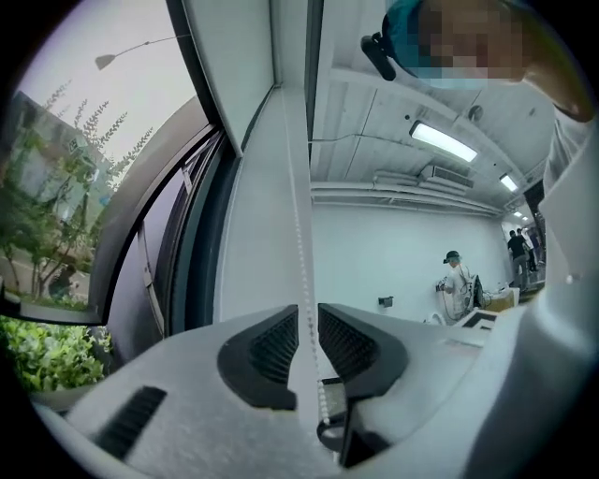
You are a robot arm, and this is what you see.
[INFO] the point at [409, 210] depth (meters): 2.13
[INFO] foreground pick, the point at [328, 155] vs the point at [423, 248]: point at [328, 155]
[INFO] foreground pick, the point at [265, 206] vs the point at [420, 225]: point at [265, 206]
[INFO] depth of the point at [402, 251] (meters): 1.88
